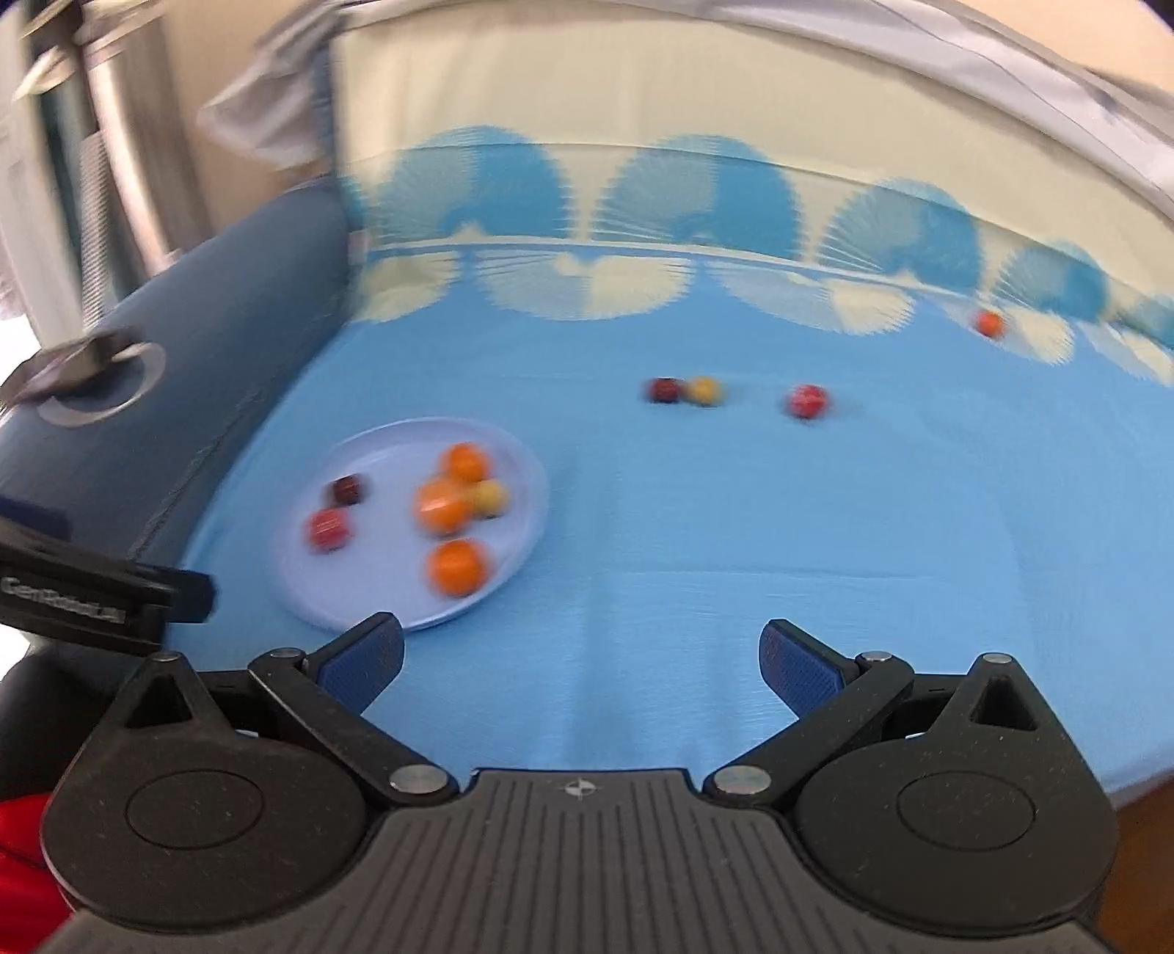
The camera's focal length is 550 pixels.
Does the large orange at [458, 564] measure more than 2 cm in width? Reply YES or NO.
YES
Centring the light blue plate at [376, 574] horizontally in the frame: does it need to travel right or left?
right
